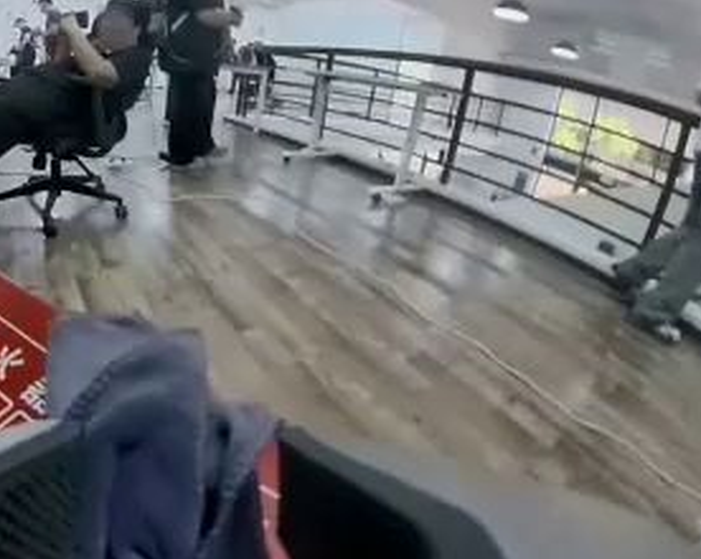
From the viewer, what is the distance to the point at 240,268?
4.593 ft

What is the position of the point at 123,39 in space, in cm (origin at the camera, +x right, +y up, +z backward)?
(-89.5, 106.1, -126.2)

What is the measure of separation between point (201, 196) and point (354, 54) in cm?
213.6

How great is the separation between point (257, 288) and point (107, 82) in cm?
99.4

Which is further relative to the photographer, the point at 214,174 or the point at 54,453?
the point at 214,174

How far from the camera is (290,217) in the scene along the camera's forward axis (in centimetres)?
197.9

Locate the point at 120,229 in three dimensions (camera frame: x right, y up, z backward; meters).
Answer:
(-0.947, 0.202, -1.405)

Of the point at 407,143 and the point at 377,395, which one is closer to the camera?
the point at 377,395

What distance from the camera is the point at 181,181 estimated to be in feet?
6.94

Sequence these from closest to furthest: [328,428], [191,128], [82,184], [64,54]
1. [328,428]
2. [64,54]
3. [82,184]
4. [191,128]

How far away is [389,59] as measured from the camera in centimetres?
300.8

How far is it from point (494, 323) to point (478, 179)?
1.63m

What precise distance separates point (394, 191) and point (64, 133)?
208.8cm

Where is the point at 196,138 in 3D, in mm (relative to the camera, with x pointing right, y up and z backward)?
(-996, 979, -2382)

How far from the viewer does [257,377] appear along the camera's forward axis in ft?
3.16

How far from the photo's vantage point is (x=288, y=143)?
3667 millimetres

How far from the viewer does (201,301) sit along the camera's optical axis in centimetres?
116.0

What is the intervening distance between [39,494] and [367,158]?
338.4 centimetres

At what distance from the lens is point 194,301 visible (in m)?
1.15

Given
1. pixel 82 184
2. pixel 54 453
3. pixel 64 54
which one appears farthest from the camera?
pixel 82 184

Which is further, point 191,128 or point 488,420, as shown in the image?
point 191,128

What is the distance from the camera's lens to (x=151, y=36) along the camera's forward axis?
1.38 metres

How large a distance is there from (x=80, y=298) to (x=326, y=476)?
46.86 inches
